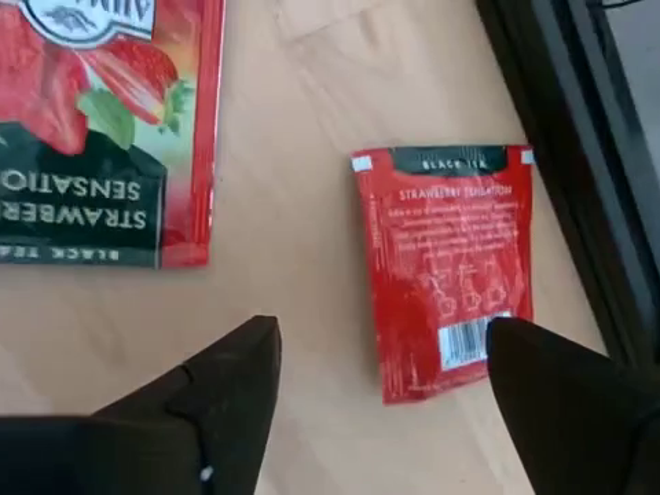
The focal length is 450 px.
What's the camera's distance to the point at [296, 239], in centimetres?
Around 12.3 centimetres.
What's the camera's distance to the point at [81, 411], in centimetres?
Around 10.8 centimetres.
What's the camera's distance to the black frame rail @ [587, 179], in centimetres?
Around 13.9 centimetres.
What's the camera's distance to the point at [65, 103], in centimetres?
Around 9.9 centimetres.
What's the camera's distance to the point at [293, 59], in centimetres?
Around 12.1 centimetres.
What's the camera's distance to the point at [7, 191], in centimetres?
Around 9.7 centimetres.
